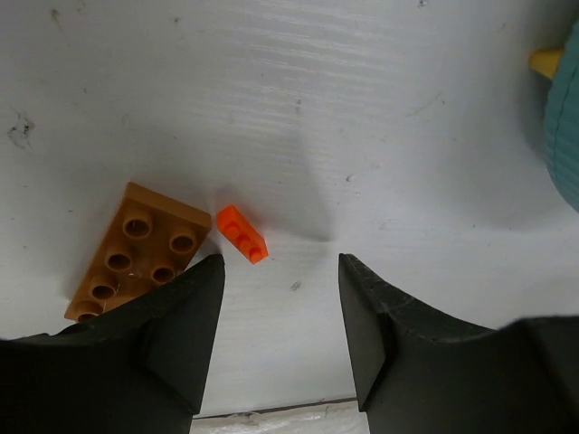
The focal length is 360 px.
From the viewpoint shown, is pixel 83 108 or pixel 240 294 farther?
pixel 240 294

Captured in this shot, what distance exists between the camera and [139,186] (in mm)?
122

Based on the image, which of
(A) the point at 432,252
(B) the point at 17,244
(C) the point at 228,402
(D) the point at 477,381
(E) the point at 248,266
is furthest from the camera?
(C) the point at 228,402

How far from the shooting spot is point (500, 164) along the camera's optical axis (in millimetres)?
156

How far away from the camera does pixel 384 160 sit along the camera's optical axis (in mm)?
140

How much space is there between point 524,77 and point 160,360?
0.511 feet

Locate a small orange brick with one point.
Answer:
(242, 233)

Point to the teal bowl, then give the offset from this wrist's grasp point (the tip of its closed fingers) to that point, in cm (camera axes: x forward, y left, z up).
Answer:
(565, 127), offset (-3.4, -9.6, 4.7)

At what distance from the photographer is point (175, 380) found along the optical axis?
9.1 cm

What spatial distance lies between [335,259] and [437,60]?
0.091 m

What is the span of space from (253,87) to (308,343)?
14.4 centimetres

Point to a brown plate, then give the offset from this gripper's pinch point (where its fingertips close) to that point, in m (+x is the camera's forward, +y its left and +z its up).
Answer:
(137,249), offset (-0.024, 0.049, 0.007)

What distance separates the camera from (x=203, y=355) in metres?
0.119

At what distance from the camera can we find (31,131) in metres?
0.104

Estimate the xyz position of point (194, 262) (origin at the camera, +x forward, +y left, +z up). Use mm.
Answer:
(146, 40, -17)

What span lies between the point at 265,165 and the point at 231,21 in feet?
0.156

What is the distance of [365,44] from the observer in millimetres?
112

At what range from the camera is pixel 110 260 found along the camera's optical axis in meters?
0.123

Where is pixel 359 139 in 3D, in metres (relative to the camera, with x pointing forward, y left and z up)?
(0.132, -0.025, 0.031)

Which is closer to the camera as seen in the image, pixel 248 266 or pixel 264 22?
pixel 264 22
